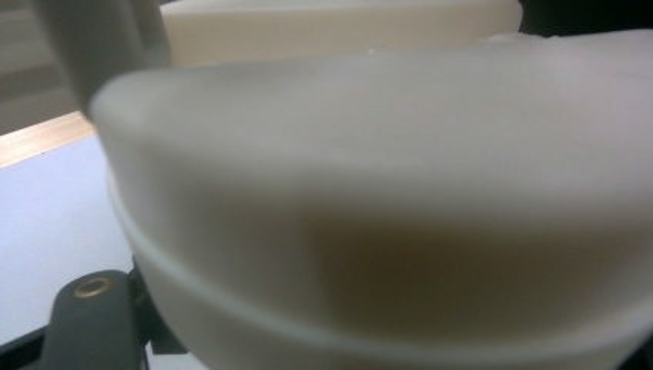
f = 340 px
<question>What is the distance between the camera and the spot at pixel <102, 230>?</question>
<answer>174mm</answer>
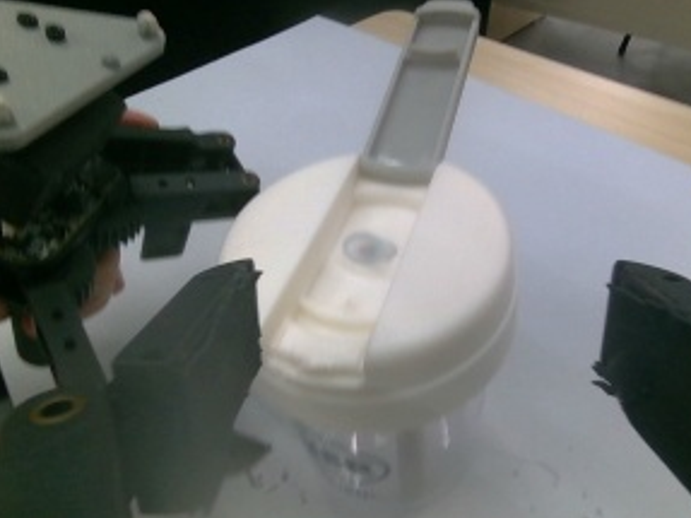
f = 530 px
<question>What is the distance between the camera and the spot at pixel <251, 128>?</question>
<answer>410mm</answer>
